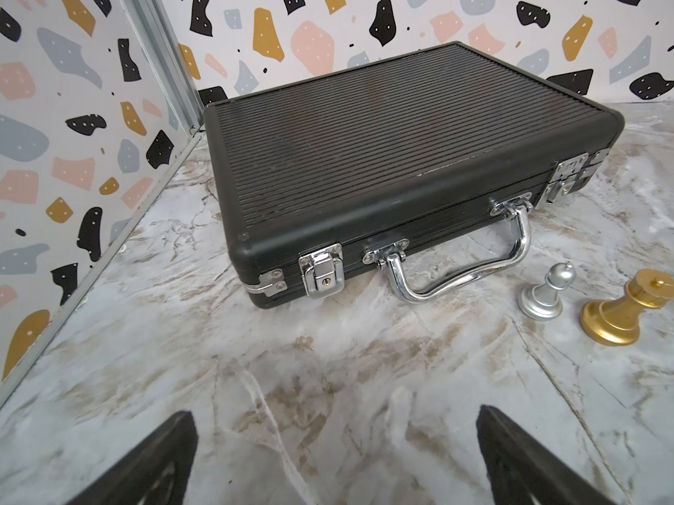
[INFO] the black briefcase at pixel (x=367, y=161) span across: 29.0 centimetres
[INFO] distance camera to the small brass-coloured knob at pixel (x=609, y=318): 16.8 centimetres
